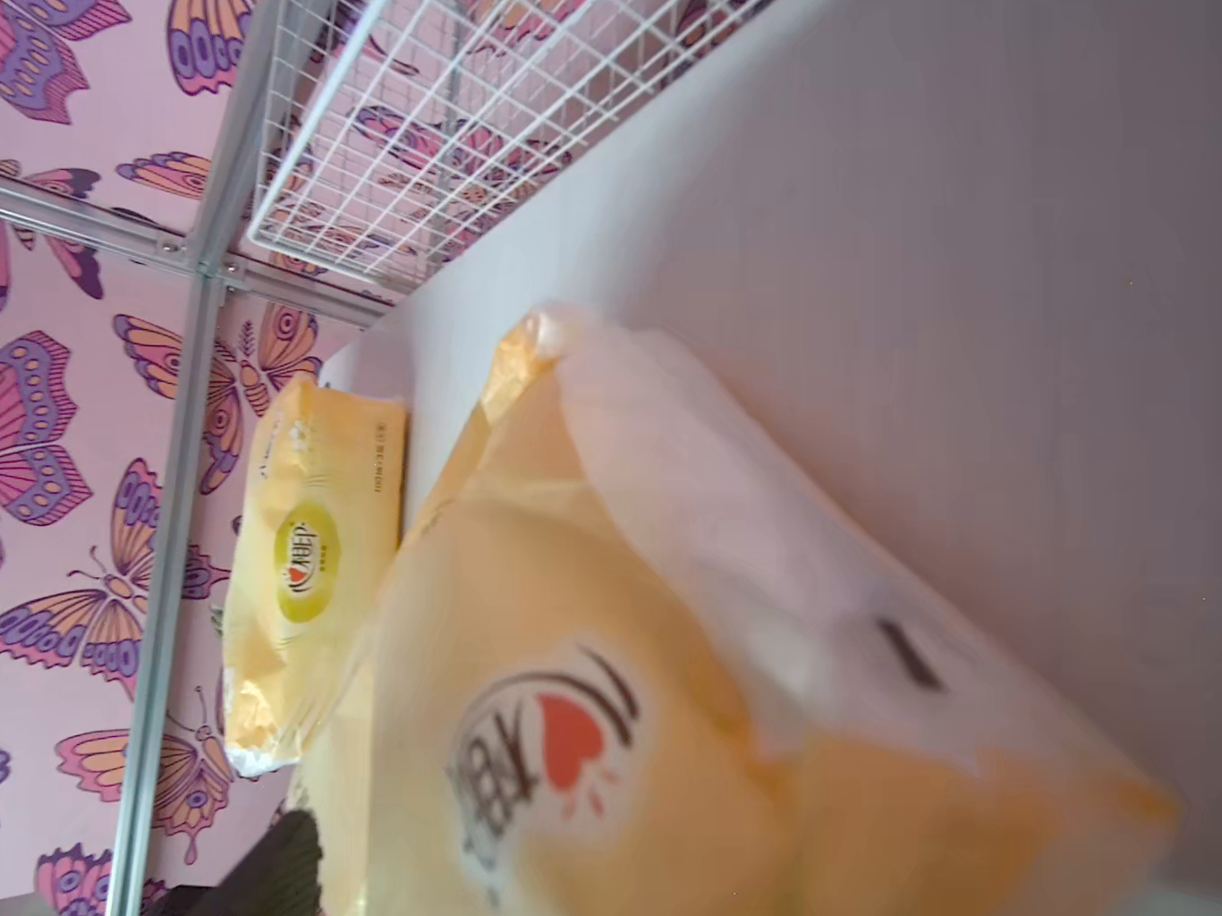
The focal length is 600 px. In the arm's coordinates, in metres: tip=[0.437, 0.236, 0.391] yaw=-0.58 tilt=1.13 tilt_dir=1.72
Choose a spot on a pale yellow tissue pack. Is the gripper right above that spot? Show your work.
Pale yellow tissue pack: pixel (322, 503)
Going straight down, the gripper lands at: (688, 820)
Offset right in the picture ≈ -0.122 m
Offset up in the picture ≈ 0.081 m
Picture right, in the arm's axes = (cos(yaw), sin(yaw)) = (cos(-0.58), sin(-0.58)) = (0.836, -0.548)
Picture up, in the arm's axes = (-sin(yaw), cos(yaw)) = (0.548, 0.836)
Move = offset right × picture right + offset up × picture up = -0.122 × (0.836, -0.548) + 0.081 × (0.548, 0.836) = (-0.058, 0.135) m
New position = tip + move = (0.437, 0.236) + (-0.058, 0.135) = (0.379, 0.371) m
Distance to move = √((-0.058)² + 0.135²) = 0.147 m
Lined up (within 0.02 m)? 0.147 ≥ 0.02, so no
